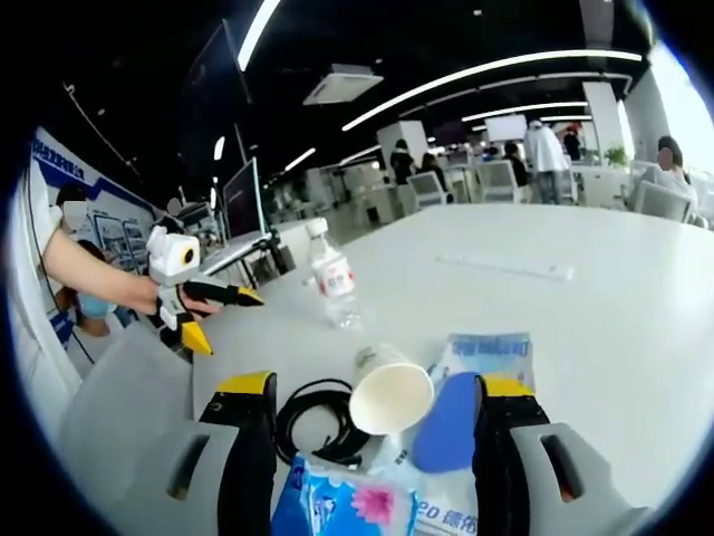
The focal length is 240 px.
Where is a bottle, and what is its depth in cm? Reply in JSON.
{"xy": [328, 261], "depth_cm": 34.0}
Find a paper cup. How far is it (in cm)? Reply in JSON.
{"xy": [393, 393], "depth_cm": 17.2}
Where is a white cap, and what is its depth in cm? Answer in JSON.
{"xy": [316, 226], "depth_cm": 33.1}
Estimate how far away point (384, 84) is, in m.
3.213
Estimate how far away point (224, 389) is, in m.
0.071
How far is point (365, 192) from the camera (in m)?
4.832
